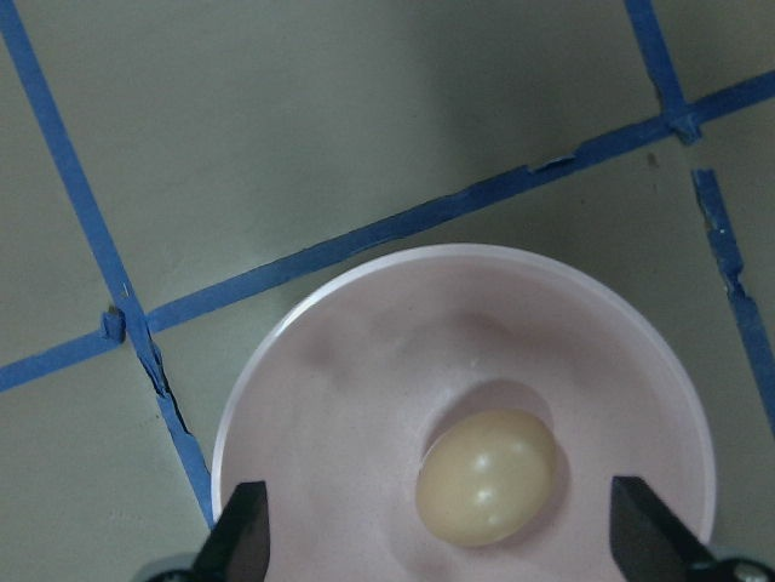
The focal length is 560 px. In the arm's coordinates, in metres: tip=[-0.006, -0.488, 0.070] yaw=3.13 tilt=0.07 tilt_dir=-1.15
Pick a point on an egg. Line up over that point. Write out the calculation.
Egg: pixel (486, 478)
Going straight down, the gripper lands at: (428, 429)
Gap right in the image ~ 0.019 m
Gap up in the image ~ -0.010 m
Image right, in the arm's axes = (cos(yaw), sin(yaw)) = (cos(3.13), sin(3.13)) = (-1.000, 0.012)
Image up, in the arm's axes = (-sin(yaw), cos(yaw)) = (-0.012, -1.000)
Move = gap right * image right + gap up * image up = 0.019 * (-1.000, 0.012) + (-0.010) * (-0.012, -1.000) = (-0.019, 0.010) m
New position = tip + move = (-0.006, -0.488) + (-0.019, 0.010) = (-0.025, -0.478) m
Distance to move = sqrt((-0.019)**2 + 0.010**2) = 0.021 m
Lined up before moving (within 0.02 m)? 0.021 >= 0.02, so no
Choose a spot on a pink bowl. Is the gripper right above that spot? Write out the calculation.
Pink bowl: pixel (429, 336)
Going straight down, the gripper lands at: (428, 429)
Gap right in the image ~ 0.001 m
Gap up in the image ~ 0.038 m
Image right, in the arm's axes = (cos(yaw), sin(yaw)) = (cos(3.13), sin(3.13)) = (-1.000, 0.012)
Image up, in the arm's axes = (-sin(yaw), cos(yaw)) = (-0.012, -1.000)
Move = gap right * image right + gap up * image up = 0.001 * (-1.000, 0.012) + 0.038 * (-0.012, -1.000) = (-0.001, -0.038) m
New position = tip + move = (-0.006, -0.488) + (-0.001, -0.038) = (-0.007, -0.526) m
Distance to move = sqrt((-0.001)**2 + (-0.038)**2) = 0.038 m
Lined up (within 0.02 m)? 0.038 >= 0.02, so no
